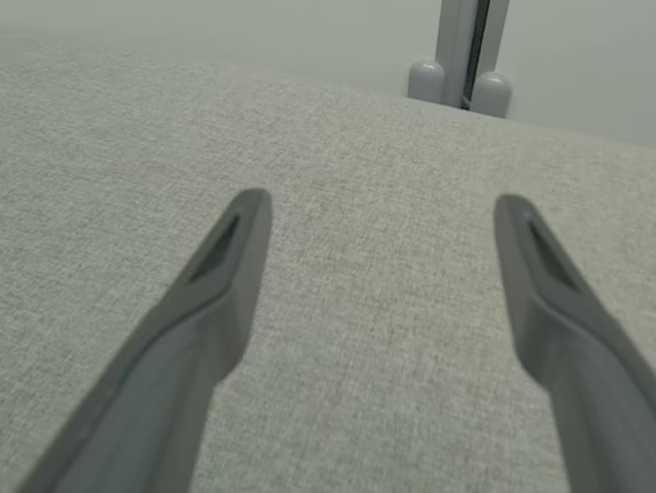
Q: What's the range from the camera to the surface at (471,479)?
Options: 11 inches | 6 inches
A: 6 inches
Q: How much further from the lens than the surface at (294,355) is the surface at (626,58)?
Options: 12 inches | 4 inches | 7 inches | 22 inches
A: 12 inches
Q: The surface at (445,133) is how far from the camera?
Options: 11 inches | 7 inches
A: 11 inches
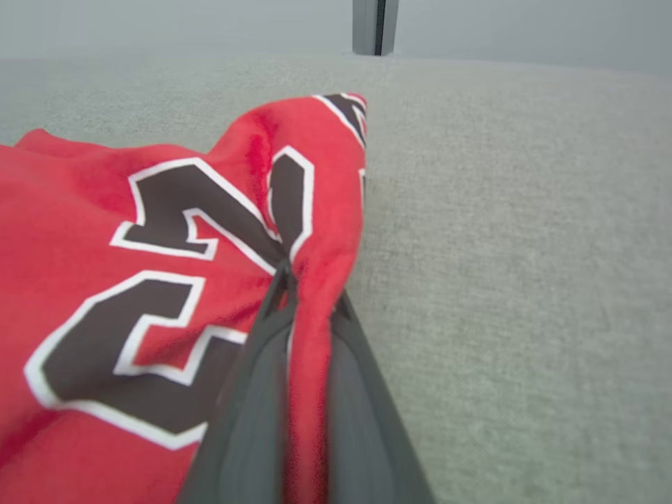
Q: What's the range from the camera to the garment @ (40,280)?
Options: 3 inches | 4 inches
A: 4 inches
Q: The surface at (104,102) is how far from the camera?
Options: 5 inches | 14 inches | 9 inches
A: 9 inches
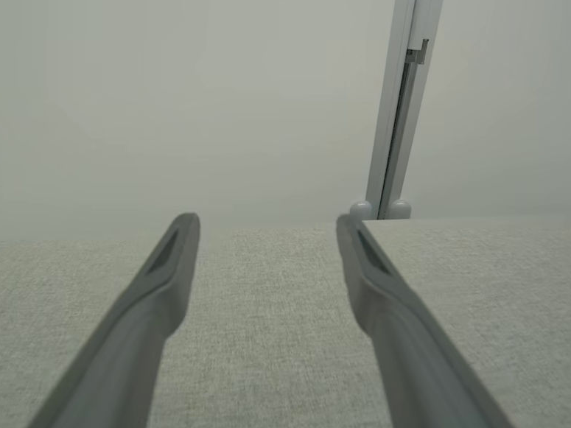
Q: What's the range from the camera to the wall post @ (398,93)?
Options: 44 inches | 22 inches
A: 22 inches
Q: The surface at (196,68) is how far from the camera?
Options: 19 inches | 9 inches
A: 19 inches
